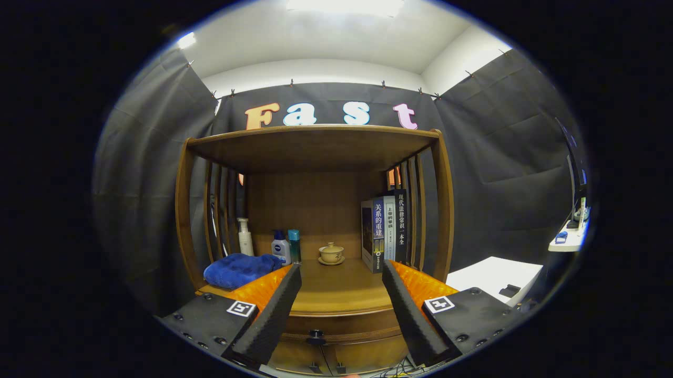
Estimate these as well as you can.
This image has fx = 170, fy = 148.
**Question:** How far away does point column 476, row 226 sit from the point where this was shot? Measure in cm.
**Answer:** 81.0

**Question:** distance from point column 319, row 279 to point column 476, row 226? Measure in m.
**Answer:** 1.011

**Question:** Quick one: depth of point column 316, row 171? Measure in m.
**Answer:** 0.695

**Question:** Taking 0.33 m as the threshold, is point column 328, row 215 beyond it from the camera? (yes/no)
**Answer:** Yes.

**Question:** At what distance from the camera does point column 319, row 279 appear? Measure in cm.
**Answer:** 45.0

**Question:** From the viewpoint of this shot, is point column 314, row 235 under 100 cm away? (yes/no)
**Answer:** Yes.

